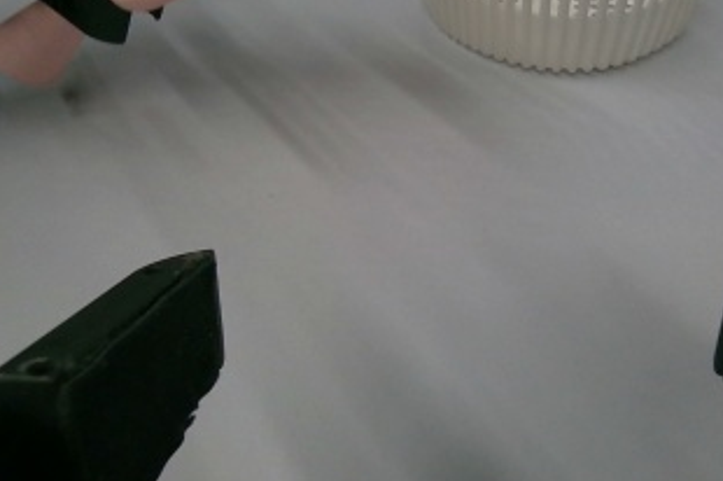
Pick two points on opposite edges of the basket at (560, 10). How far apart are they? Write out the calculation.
True span ≈ 12.4 cm
Edges: (430, 10), (693, 10)
Apparent span = 693 - 430 = 263 px
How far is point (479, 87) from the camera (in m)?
0.241
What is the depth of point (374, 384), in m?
0.161
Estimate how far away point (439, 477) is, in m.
0.142
